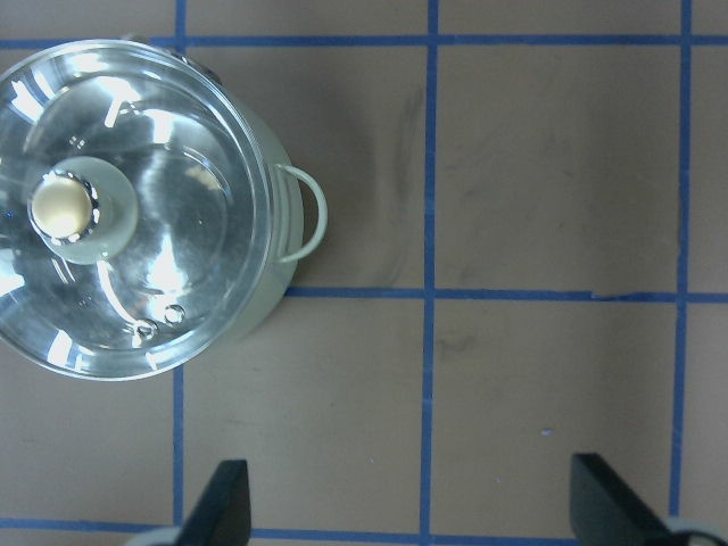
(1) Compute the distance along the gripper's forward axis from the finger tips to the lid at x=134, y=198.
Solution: 0.200 m
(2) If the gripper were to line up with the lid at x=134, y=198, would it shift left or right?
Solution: left
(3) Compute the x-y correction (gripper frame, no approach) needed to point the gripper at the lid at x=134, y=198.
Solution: left by 0.167 m, up by 0.090 m
